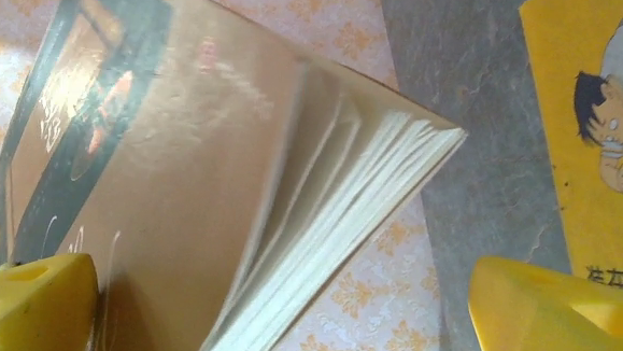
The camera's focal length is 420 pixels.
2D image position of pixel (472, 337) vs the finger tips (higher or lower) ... lower
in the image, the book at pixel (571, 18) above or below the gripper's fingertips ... above
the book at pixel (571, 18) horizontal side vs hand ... right
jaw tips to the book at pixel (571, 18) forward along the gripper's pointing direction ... 134 mm
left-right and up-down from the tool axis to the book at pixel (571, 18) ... right: 139 mm / up: 27 mm
